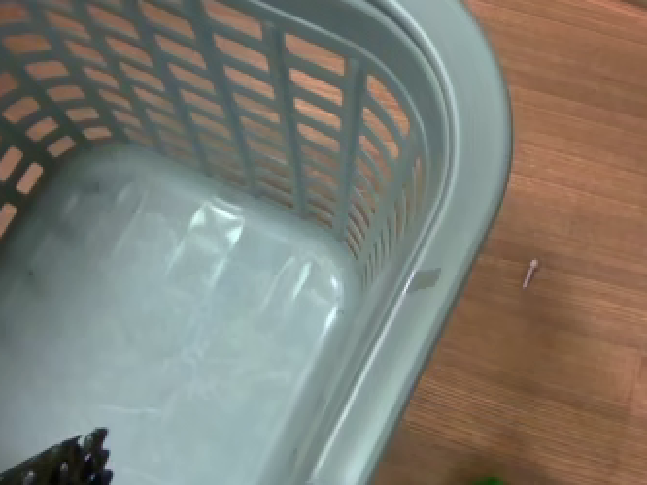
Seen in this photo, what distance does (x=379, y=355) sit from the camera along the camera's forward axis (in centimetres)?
16.6

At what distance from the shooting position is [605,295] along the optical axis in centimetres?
44.0

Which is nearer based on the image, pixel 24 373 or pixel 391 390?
pixel 391 390

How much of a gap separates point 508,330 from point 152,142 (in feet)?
0.905

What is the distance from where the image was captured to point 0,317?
1.448ft

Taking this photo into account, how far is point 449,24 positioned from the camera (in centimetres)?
19.2

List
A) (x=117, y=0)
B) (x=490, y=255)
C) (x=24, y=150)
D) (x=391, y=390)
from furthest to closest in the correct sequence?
(x=490, y=255) > (x=24, y=150) > (x=117, y=0) > (x=391, y=390)

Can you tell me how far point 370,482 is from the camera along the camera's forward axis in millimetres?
162

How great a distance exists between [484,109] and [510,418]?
0.302 meters

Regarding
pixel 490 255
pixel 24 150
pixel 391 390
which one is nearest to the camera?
pixel 391 390

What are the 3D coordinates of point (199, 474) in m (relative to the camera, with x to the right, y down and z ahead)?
(-0.077, 0.147, 0.409)

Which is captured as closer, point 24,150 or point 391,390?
point 391,390

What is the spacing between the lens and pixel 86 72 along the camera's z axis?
14.67 inches

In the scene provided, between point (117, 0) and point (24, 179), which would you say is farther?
point (24, 179)

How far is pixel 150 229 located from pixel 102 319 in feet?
0.219

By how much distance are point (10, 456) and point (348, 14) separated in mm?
359

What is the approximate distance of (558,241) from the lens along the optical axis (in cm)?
45.2

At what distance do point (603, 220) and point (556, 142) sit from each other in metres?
0.070

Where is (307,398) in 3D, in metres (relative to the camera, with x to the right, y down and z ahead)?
(-0.009, 0.102, 0.416)

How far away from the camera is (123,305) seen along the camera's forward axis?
43.9cm

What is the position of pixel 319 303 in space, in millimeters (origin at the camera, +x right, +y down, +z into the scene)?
(-1, 41, 431)

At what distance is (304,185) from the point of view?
37.9 cm

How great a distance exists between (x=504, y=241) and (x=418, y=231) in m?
0.296
